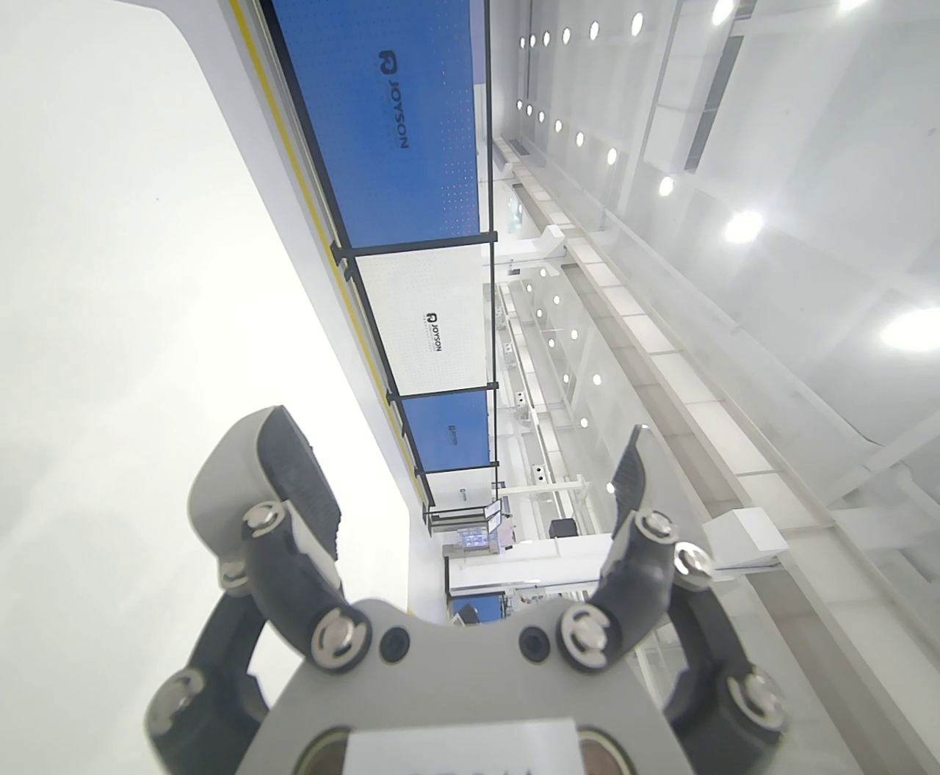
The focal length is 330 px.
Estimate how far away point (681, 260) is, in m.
4.265
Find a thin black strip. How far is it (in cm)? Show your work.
Pixel: (481, 238)
Endpoints: (342, 254), (497, 236)
Apparent span = sqrt((497 - 342)^2 + (254 - 236)^2) = 156 px
Actual span ≈ 98.0 cm
Distance = focal length * actual span / apparent span = 330 * 98.0 / 156 = 207.3 cm
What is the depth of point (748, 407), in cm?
365.8
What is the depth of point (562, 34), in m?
5.503
